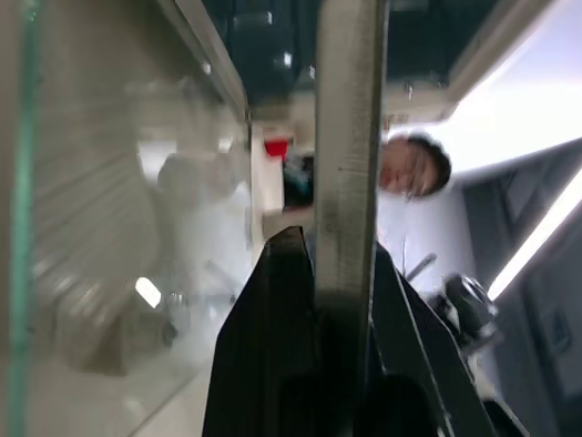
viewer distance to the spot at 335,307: 6.2 centimeters
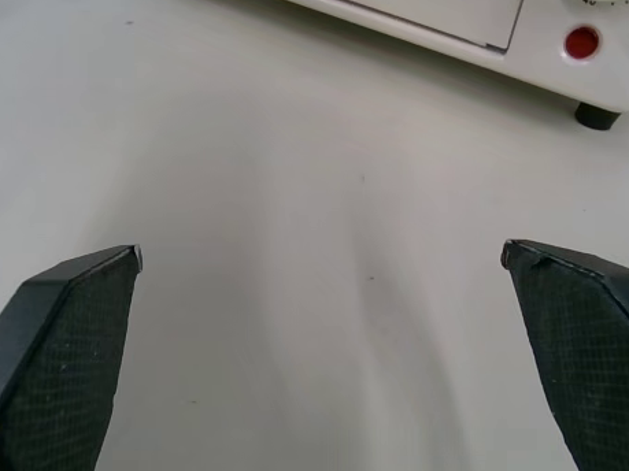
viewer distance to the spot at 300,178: 21.3 centimeters
